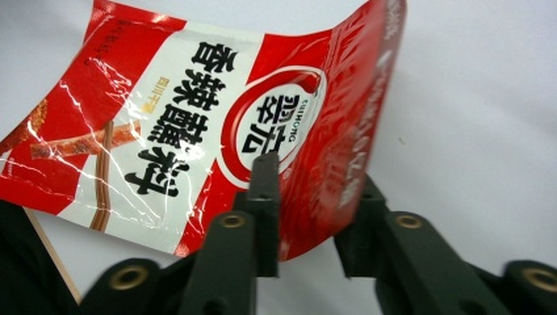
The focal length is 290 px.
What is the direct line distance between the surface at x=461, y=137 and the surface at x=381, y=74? The segment joining the surface at x=461, y=137 and the surface at x=381, y=74 has a length of 10.6 centimeters.
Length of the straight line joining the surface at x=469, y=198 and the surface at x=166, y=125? In the real scene, the surface at x=469, y=198 and the surface at x=166, y=125 are separated by 16.1 centimeters, point to point.
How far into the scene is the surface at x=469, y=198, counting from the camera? The surface at x=469, y=198 has a depth from the camera of 13.9 centimeters.
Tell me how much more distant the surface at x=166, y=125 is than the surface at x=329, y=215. Taking the surface at x=329, y=215 as the reference, the surface at x=166, y=125 is farther away by 8.3 centimeters.
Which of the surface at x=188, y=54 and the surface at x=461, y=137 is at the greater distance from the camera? When the surface at x=188, y=54 and the surface at x=461, y=137 are compared by camera distance, the farther is the surface at x=188, y=54.
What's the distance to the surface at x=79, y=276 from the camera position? The z-distance from the camera to the surface at x=79, y=276 is 12.9 centimeters.
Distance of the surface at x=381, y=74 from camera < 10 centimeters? Yes
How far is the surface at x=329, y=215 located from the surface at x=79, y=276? Between the surface at x=329, y=215 and the surface at x=79, y=276, the distance is 12.4 centimeters.
